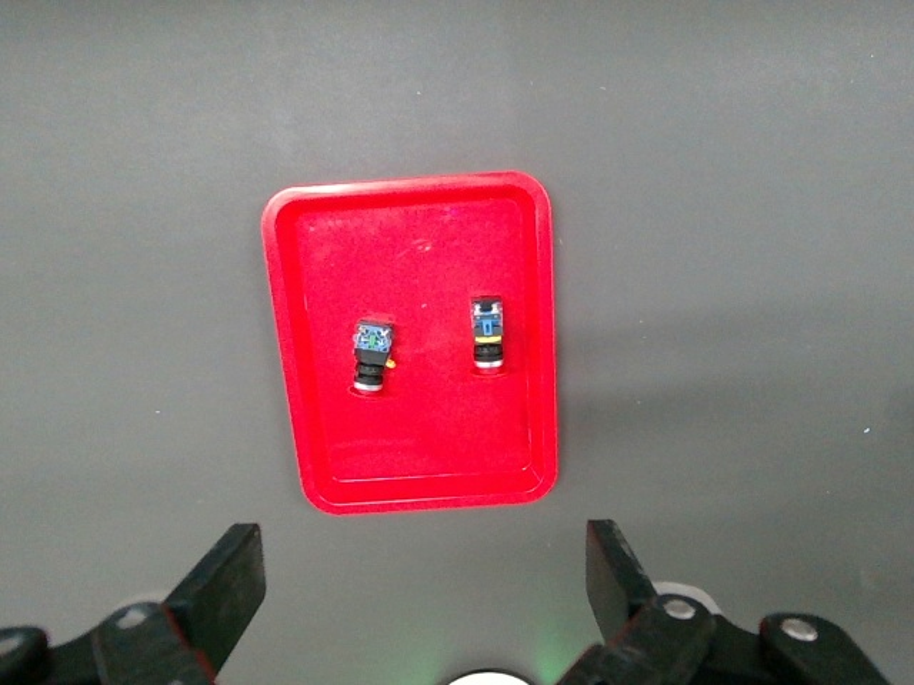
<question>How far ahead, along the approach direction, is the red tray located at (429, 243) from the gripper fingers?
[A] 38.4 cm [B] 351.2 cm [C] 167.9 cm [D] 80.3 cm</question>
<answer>A</answer>
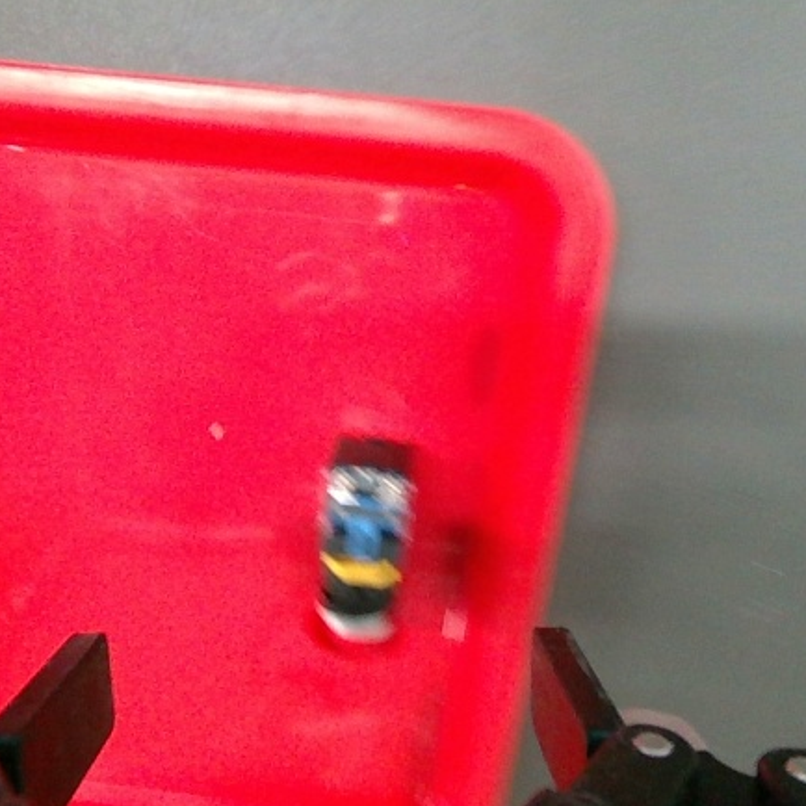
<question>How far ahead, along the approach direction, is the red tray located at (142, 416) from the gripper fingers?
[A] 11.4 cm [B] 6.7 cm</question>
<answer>A</answer>
